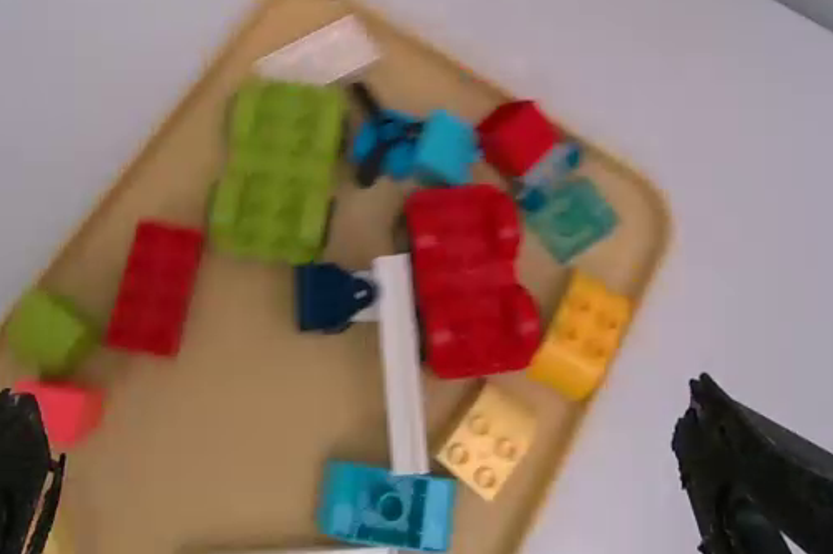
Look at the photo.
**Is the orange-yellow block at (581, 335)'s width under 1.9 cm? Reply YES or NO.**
NO.

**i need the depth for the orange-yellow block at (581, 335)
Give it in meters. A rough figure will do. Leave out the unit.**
0.32

